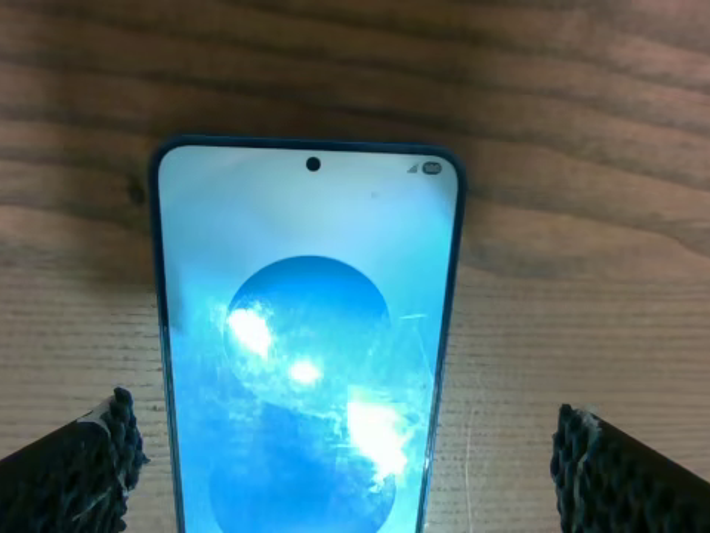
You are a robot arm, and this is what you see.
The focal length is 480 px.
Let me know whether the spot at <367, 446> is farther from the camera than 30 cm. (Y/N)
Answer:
N.
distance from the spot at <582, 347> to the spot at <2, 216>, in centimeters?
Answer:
17 cm.
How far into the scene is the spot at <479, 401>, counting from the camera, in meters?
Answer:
0.15 m.
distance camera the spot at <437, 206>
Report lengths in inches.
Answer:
5 in.
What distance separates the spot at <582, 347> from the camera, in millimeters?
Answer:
150 mm.
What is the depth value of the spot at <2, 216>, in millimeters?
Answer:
116 mm.
